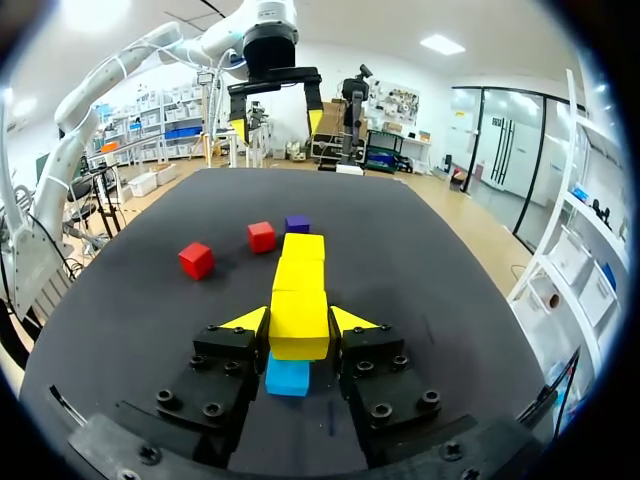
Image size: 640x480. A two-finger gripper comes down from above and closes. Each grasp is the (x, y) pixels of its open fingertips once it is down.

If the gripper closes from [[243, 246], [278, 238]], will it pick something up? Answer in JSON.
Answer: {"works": true}

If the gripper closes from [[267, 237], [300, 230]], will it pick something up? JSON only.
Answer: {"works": false, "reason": "finger_hits_object"}

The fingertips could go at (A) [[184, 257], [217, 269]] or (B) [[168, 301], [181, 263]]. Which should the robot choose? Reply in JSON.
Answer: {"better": "A", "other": "slips"}

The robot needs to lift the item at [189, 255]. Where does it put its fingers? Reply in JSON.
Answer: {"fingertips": [[170, 265], [228, 266]]}

